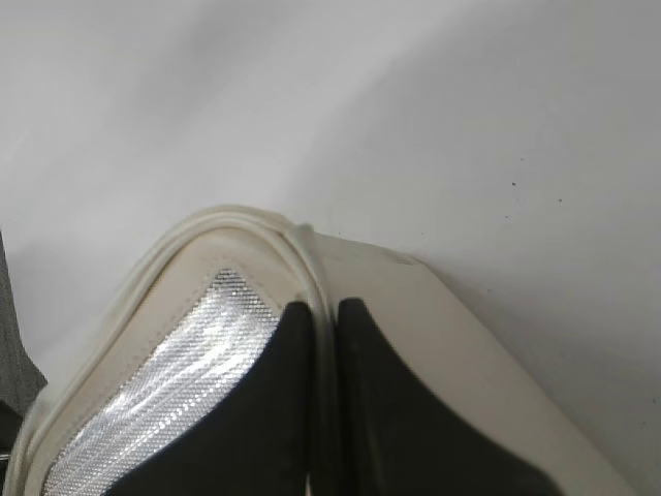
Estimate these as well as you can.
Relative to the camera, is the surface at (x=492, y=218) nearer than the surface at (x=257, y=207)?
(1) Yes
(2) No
(1) Yes
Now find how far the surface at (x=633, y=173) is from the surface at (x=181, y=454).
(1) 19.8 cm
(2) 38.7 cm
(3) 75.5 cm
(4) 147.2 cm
(1) 19.8 cm
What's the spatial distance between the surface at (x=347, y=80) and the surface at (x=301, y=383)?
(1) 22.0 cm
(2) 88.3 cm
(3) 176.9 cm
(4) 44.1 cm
(1) 22.0 cm
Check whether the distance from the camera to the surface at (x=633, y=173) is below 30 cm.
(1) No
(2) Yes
(2) Yes
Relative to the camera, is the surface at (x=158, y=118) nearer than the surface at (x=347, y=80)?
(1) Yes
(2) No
(2) No
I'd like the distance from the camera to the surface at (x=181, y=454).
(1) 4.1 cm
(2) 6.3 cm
(2) 6.3 cm
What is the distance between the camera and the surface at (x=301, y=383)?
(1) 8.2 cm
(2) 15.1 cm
(1) 8.2 cm
